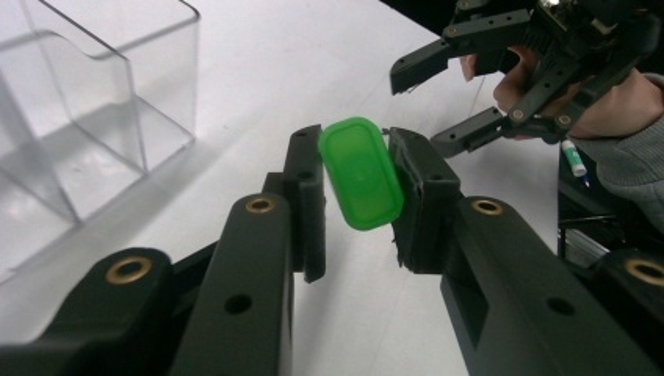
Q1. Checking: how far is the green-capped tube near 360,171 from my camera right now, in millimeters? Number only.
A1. 95

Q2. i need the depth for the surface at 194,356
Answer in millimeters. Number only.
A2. 46

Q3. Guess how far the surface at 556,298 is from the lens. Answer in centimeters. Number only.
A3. 5.5

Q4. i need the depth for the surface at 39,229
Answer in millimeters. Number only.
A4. 162

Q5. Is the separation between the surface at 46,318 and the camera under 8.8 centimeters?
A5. No.

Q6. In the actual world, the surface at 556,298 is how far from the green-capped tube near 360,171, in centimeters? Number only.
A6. 5.4

